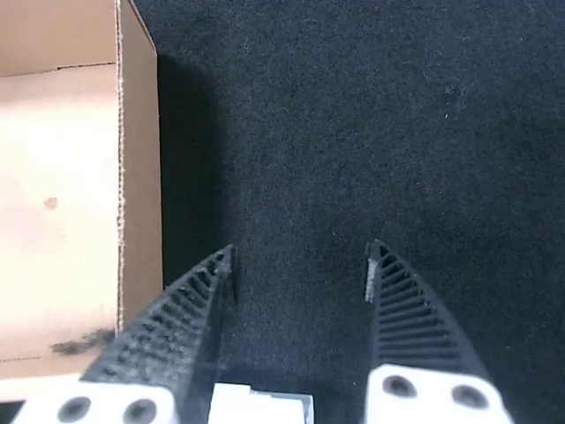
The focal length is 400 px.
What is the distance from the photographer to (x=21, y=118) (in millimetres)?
200

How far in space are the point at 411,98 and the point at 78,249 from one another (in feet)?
0.563

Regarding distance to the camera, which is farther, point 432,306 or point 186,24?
point 186,24

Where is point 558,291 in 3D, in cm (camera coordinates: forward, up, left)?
(16.6, -3.5, -11.7)

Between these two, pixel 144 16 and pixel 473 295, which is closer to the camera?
pixel 473 295

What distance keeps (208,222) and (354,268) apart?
6.8cm

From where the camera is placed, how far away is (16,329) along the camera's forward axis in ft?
0.589

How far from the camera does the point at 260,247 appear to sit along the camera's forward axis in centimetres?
17.8

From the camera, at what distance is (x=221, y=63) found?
7.92 inches

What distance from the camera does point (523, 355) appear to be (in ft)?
0.537

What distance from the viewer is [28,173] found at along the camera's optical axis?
0.195 metres

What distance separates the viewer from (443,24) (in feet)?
0.655

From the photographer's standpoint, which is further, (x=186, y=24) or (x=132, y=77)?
(x=186, y=24)

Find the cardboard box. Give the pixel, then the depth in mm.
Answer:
(138, 177), 161 mm

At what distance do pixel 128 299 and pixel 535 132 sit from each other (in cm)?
18.8

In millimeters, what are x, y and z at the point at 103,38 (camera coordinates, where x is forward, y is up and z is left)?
(186, 78, 80)

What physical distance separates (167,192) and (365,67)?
0.113 meters

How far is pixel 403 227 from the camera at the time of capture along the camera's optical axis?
6.92 inches
